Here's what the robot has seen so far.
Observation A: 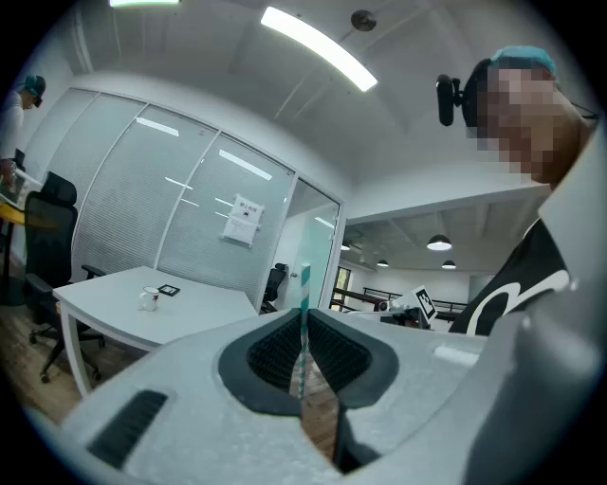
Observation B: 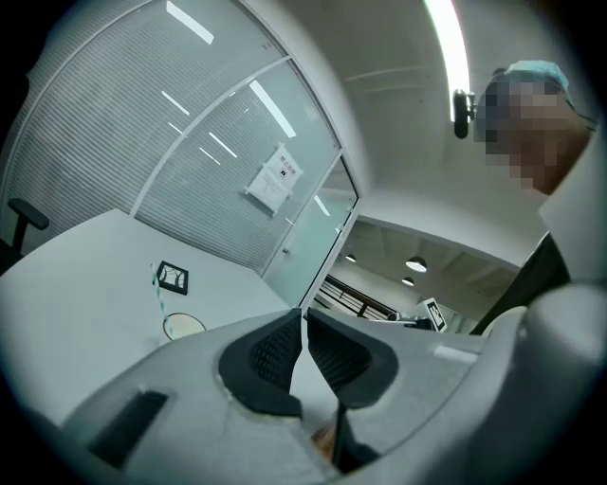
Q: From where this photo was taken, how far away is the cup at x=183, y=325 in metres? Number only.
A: 0.26
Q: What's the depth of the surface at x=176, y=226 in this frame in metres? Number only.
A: 0.73
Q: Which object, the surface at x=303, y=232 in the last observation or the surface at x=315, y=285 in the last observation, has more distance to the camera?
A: surface at x=315, y=285 in the last observation
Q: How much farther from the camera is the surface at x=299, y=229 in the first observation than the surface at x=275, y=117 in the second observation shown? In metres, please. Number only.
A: 1.16
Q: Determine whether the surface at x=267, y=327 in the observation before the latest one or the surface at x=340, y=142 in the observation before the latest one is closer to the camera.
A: surface at x=267, y=327 in the observation before the latest one
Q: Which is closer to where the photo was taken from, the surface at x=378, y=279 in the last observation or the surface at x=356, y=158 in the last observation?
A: surface at x=356, y=158 in the last observation
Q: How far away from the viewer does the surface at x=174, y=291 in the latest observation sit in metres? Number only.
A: 0.35
